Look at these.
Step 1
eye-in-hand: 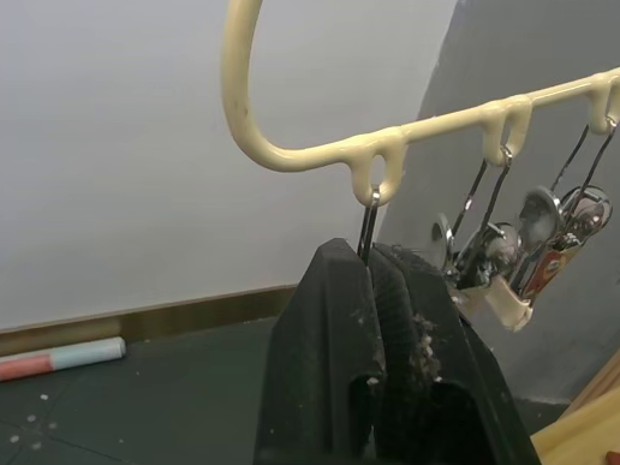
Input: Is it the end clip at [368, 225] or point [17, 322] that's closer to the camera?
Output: Of the end clip at [368, 225] and point [17, 322], the one in front from the camera's view is the end clip at [368, 225].
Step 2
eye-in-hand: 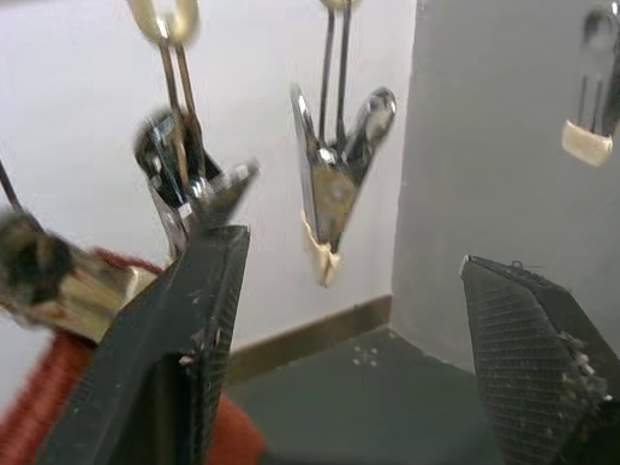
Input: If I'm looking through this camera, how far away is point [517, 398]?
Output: Point [517, 398] has a depth from the camera of 7.8 centimeters.
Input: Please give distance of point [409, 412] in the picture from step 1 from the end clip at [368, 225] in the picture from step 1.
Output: Going straight from point [409, 412] in the picture from step 1 to the end clip at [368, 225] in the picture from step 1 covers 5.5 centimeters.
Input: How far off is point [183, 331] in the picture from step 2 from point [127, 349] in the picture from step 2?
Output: Measured in 3D, the distance from point [127, 349] in the picture from step 2 to point [183, 331] in the picture from step 2 is 0.8 centimeters.
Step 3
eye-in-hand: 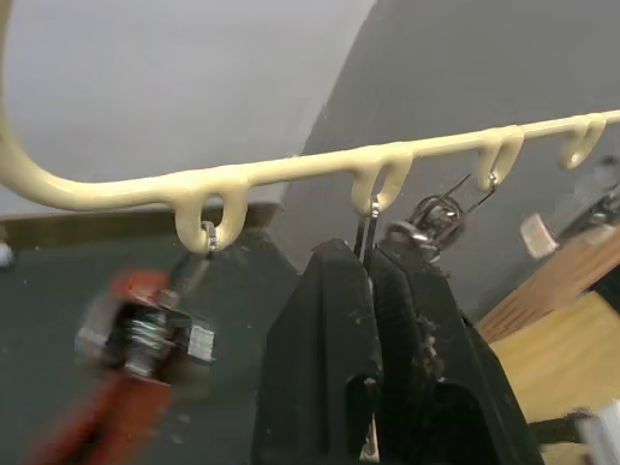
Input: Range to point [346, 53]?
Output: The camera sees point [346, 53] at a depth of 99.4 centimeters.
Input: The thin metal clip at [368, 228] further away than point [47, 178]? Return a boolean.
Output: true
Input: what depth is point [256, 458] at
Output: The camera depth at point [256, 458] is 5.6 centimeters.
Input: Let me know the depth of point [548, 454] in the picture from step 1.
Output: The image puts point [548, 454] in the picture from step 1 at a depth of 32.6 centimeters.
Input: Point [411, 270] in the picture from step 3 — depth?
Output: Point [411, 270] in the picture from step 3 lies at roughly 8.0 centimeters from the camera.
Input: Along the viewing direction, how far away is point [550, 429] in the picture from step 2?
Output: The distance from the camera to point [550, 429] in the picture from step 2 is 6.9 centimeters.
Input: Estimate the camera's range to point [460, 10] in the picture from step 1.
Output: Measured from the camera, point [460, 10] in the picture from step 1 is 86.6 centimeters away.
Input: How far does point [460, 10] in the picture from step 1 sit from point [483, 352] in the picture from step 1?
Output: Measured in 3D, the distance from point [483, 352] in the picture from step 1 to point [460, 10] in the picture from step 1 is 94.3 centimeters.
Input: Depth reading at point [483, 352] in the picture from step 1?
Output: The camera sees point [483, 352] in the picture from step 1 at a depth of 7.0 centimeters.
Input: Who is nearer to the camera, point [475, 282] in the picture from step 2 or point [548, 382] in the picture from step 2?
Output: Of point [475, 282] in the picture from step 2 and point [548, 382] in the picture from step 2, the shallower in depth is point [548, 382] in the picture from step 2.
